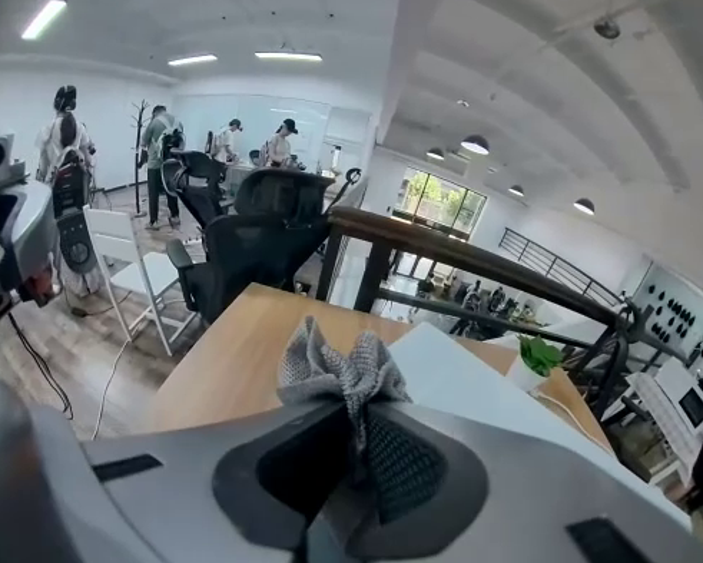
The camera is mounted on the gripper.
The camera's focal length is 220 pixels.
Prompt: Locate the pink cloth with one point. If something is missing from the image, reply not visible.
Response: not visible

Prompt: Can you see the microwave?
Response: No.

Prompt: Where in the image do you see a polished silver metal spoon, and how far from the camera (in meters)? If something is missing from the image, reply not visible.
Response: not visible

